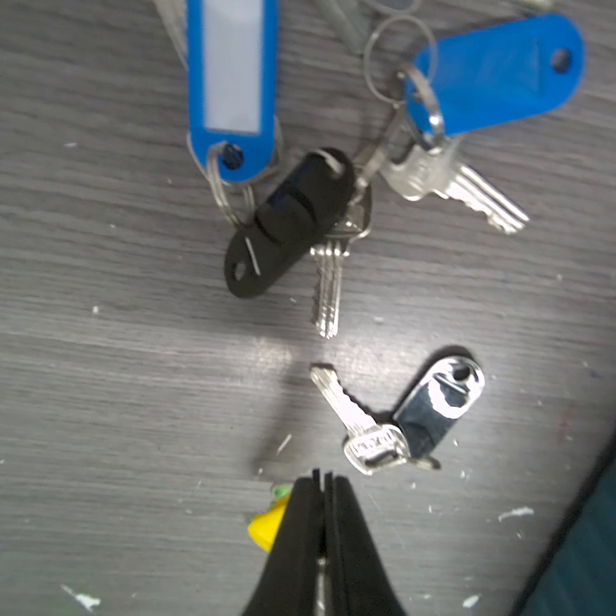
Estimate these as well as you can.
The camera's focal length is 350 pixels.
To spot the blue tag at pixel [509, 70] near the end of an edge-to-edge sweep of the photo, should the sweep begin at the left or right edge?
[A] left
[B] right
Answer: [A] left
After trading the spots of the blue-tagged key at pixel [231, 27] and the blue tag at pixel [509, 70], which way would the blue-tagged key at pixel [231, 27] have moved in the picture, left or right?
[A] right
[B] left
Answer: [A] right
